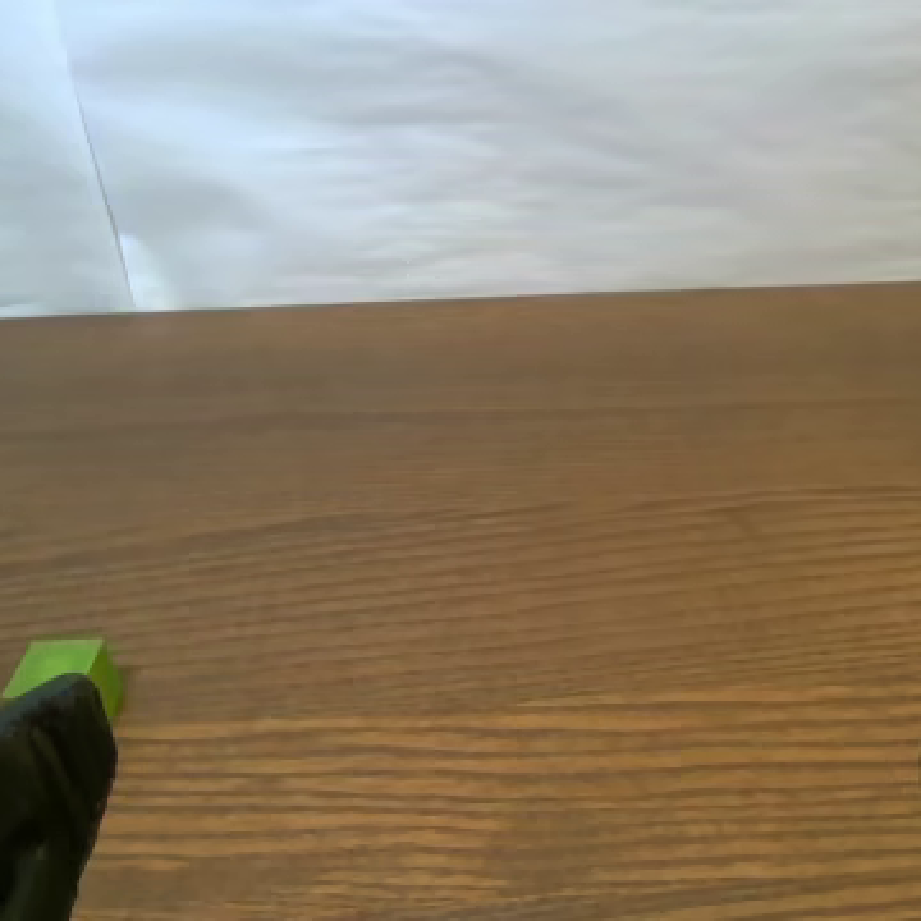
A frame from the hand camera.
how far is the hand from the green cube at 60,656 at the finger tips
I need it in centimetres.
26.5 centimetres
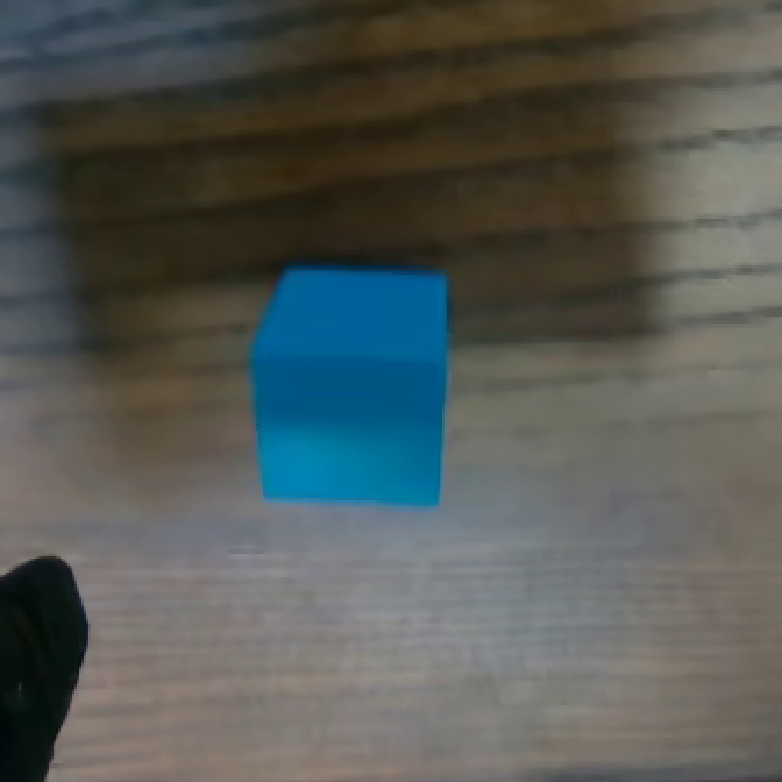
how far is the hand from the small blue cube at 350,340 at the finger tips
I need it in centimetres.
3.7 centimetres
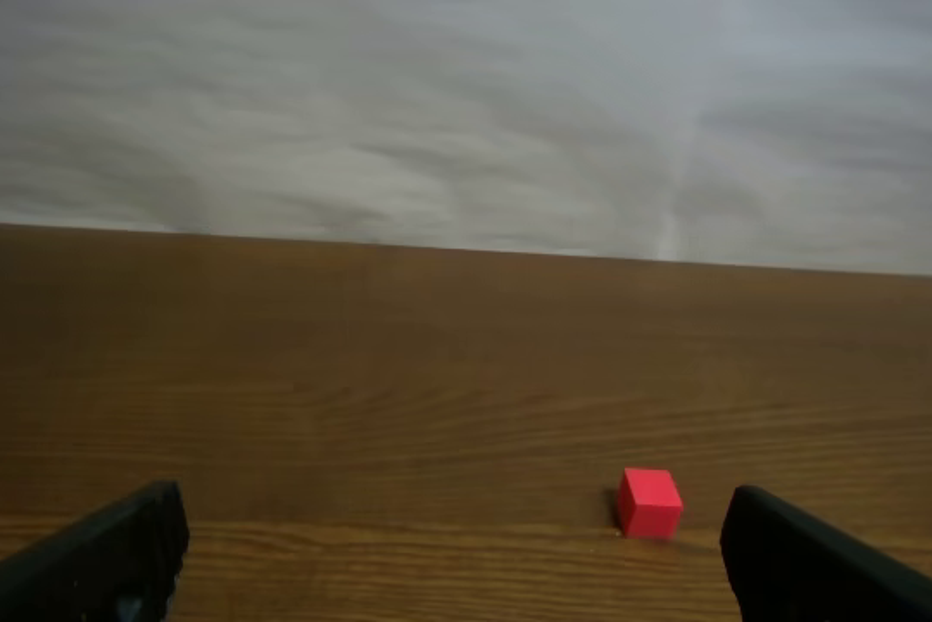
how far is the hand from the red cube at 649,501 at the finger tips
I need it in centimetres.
24.4 centimetres
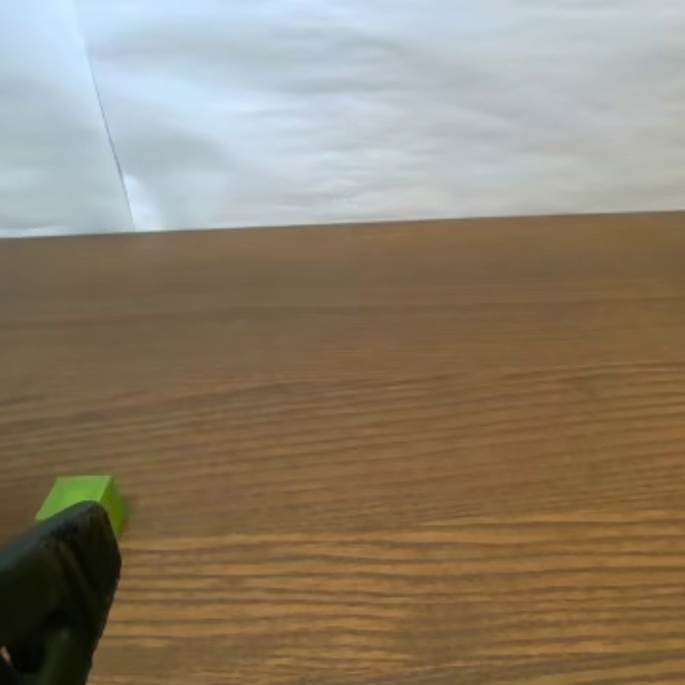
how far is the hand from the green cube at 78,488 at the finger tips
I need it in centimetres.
26.7 centimetres
